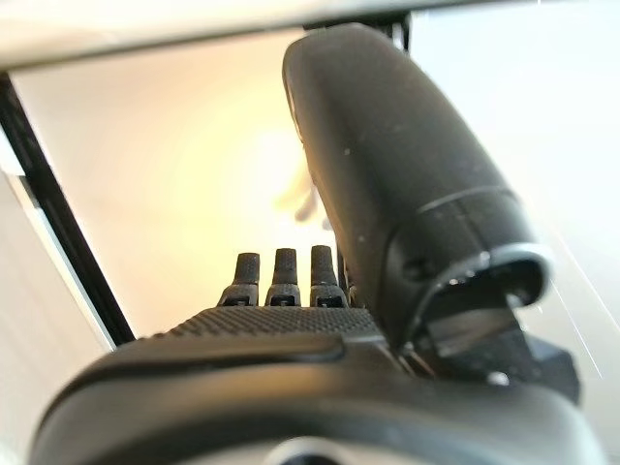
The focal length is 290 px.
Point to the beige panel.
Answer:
[174,165]

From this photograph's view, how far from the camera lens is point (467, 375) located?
0.159 feet

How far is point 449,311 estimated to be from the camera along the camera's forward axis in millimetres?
53
